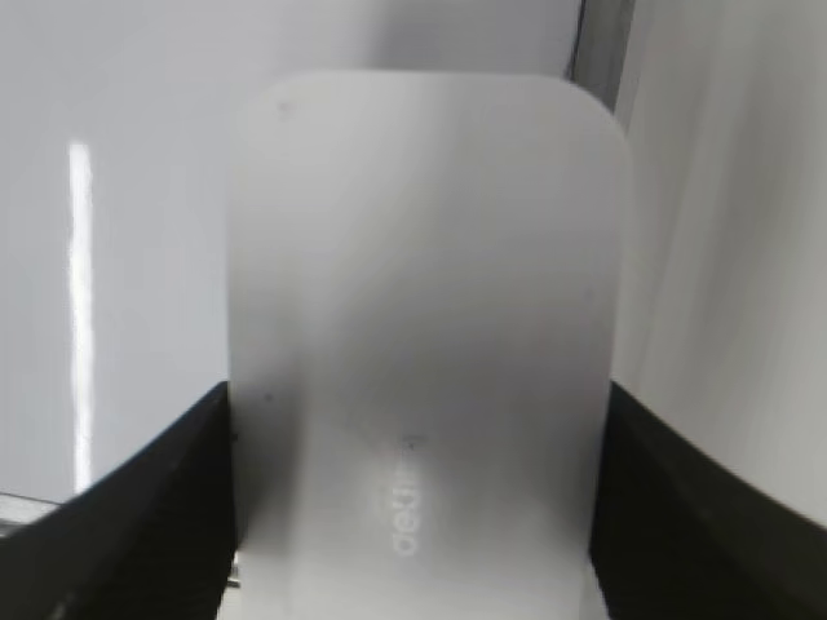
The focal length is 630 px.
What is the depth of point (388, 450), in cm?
10.2
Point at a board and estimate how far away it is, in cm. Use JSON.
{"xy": [427, 220], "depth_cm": 9.4}
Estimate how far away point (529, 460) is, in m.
0.102
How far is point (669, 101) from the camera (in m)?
0.178
